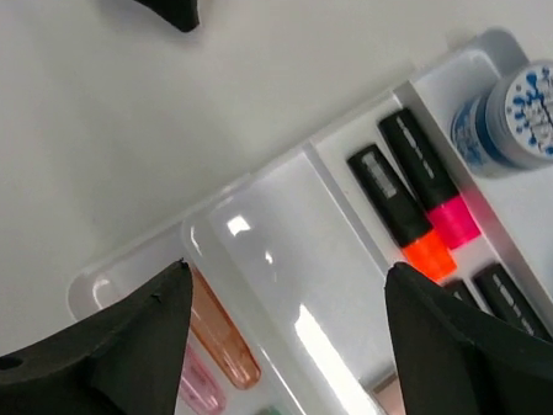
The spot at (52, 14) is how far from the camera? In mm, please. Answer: 344 mm
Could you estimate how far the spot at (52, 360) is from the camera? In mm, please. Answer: 78 mm
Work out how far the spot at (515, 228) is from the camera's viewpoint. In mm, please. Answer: 347 mm
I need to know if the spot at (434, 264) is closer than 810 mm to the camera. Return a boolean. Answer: True
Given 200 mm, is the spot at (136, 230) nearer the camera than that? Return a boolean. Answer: False
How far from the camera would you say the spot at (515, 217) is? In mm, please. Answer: 348 mm
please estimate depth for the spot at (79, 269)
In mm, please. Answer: 332 mm
